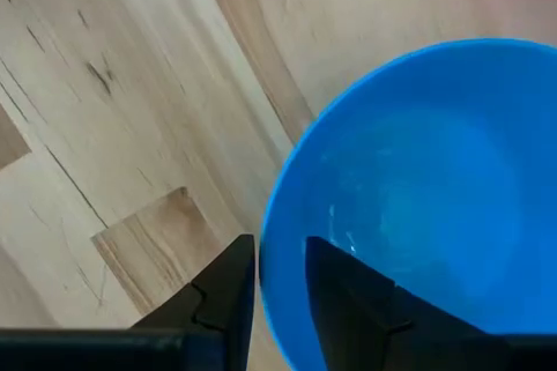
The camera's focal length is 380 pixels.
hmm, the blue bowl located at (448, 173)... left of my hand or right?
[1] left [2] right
2
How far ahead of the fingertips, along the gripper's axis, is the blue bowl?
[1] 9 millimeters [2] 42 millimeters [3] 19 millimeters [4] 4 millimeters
2
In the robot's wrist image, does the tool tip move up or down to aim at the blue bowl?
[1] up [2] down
1
